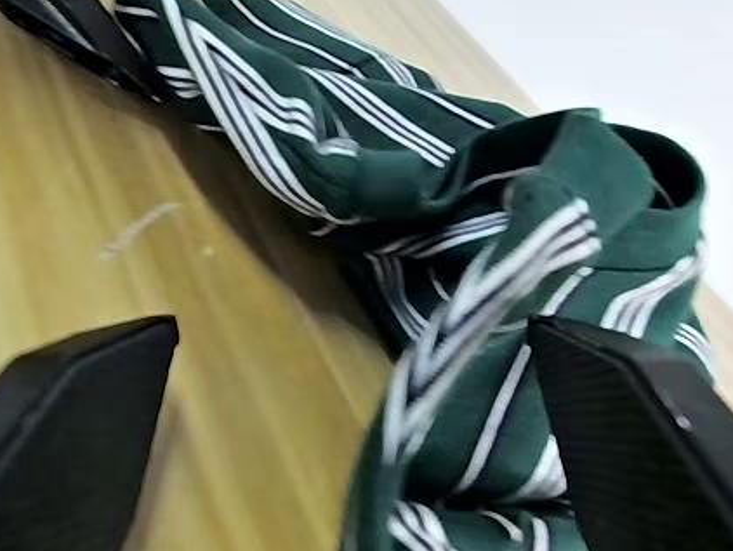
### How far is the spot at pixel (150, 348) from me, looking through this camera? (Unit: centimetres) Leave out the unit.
8.4

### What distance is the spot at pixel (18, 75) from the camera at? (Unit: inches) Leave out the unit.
6.0

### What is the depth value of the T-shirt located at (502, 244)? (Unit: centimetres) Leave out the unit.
10.7

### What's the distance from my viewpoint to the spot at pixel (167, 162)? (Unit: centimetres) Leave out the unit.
17.0

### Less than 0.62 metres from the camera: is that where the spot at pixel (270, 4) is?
yes

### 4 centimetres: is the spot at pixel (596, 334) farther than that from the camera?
yes

